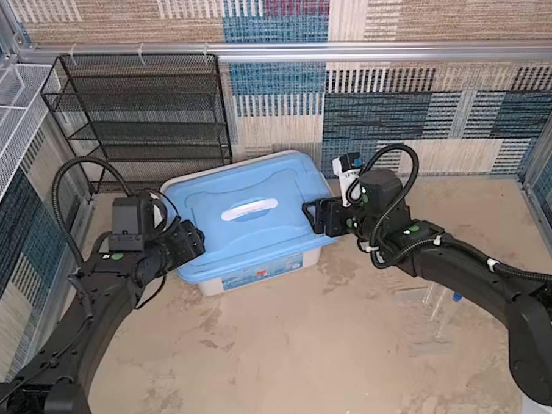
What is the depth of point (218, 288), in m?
0.99
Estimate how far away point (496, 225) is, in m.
1.15
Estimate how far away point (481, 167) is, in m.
1.27
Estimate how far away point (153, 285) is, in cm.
103.5
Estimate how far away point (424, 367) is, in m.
0.91
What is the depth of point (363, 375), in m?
0.90
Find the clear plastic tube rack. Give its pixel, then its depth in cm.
(426, 321), 97.1 cm
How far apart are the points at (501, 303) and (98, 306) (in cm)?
47.6
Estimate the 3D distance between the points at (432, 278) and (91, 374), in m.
0.46
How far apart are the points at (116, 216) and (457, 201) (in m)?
0.87
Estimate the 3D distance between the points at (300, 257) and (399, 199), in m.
0.34
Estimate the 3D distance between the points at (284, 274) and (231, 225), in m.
0.19
